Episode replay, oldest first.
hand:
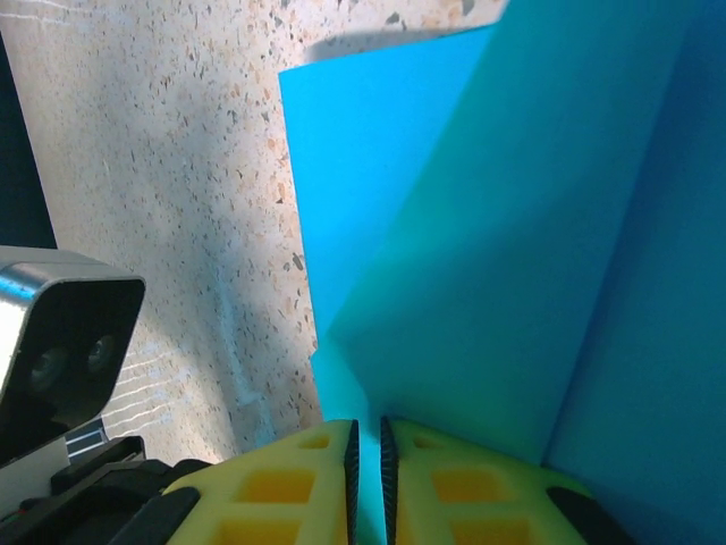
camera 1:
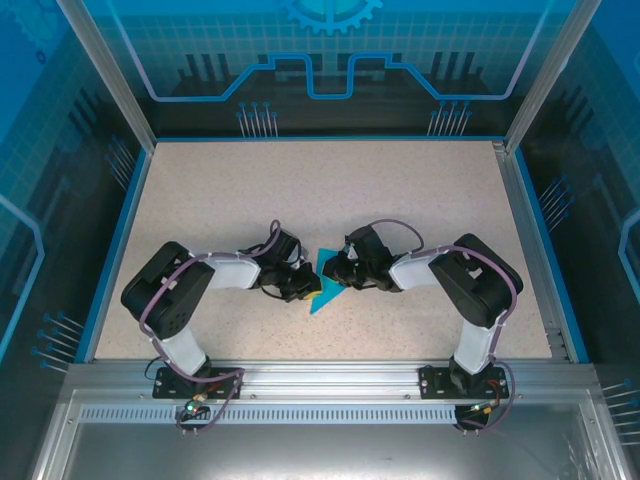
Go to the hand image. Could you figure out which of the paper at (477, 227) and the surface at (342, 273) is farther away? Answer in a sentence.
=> Of the paper at (477, 227) and the surface at (342, 273), the more remote from the camera is the surface at (342, 273).
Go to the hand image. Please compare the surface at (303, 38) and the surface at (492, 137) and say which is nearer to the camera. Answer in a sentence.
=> For the surface at (303, 38) versus the surface at (492, 137), closer to the camera is the surface at (492, 137).
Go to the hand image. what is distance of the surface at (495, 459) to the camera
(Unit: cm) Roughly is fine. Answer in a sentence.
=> The z-distance from the camera to the surface at (495, 459) is 7 cm.
